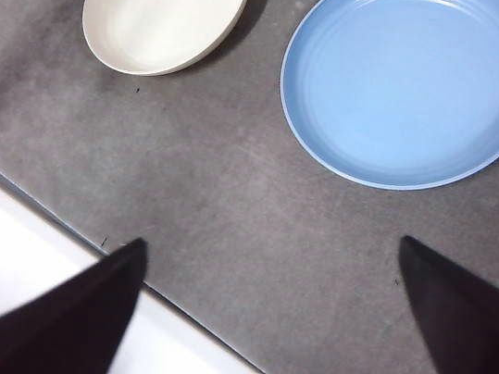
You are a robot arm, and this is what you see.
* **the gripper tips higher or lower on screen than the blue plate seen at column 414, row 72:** lower
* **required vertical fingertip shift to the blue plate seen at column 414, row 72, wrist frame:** 0.006 meters up
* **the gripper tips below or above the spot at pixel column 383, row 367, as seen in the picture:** above
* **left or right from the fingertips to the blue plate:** right
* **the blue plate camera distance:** 0.353 meters
